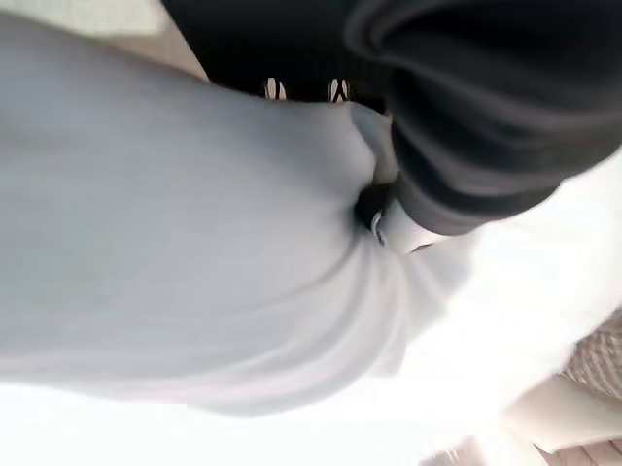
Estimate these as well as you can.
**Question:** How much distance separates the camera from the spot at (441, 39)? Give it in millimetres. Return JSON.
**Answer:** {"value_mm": 62}

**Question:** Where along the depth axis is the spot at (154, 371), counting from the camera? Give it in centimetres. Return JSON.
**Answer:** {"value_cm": 10.7}

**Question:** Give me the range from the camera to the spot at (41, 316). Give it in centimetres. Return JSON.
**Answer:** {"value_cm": 9.4}

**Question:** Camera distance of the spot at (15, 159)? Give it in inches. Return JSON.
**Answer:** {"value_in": 3.8}

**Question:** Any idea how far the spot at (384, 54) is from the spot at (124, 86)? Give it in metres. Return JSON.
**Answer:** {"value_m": 0.091}

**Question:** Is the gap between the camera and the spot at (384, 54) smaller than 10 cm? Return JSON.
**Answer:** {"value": true}

